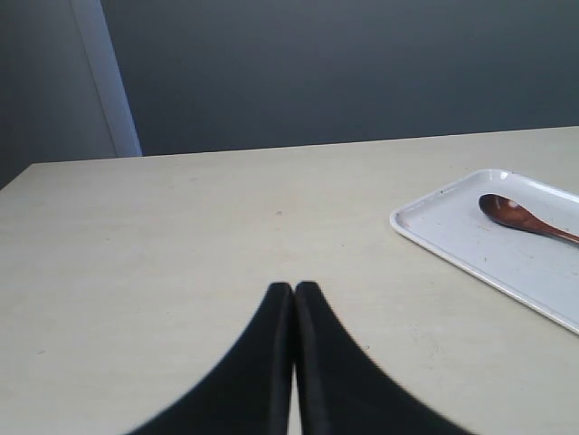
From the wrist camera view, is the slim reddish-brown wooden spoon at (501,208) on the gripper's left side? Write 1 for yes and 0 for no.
0

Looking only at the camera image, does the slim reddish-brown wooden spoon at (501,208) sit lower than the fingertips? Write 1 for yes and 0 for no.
0

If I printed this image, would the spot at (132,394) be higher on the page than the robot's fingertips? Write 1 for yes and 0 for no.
0

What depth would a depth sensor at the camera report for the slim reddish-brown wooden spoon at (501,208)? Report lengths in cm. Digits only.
49.4

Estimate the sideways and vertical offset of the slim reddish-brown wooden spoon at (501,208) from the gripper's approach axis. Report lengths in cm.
right by 23.4; down by 11.3

